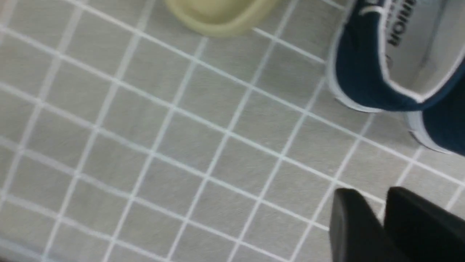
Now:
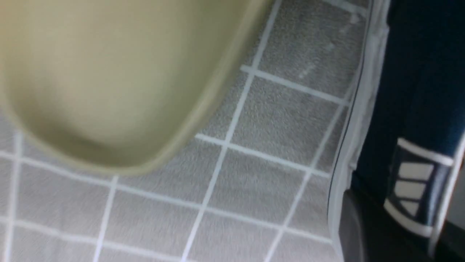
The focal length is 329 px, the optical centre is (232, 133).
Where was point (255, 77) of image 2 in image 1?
out of view
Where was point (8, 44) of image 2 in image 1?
out of view
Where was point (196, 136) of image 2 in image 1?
[254, 29]
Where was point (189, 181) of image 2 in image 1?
[244, 64]
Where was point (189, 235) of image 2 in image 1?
[238, 111]
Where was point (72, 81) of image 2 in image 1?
out of view
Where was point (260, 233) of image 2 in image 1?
[291, 115]
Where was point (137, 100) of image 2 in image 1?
out of view
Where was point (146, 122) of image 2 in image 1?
[226, 2]
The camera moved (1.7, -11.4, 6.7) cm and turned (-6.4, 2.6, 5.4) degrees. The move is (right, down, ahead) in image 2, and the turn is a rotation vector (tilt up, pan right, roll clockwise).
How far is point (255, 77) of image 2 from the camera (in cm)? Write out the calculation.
Match in image 1: out of view, so can't triangulate
Depth ≈ 17.3 cm
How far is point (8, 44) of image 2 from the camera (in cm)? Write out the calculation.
Match in image 1: out of view, so can't triangulate
Depth ≈ 13.0 cm
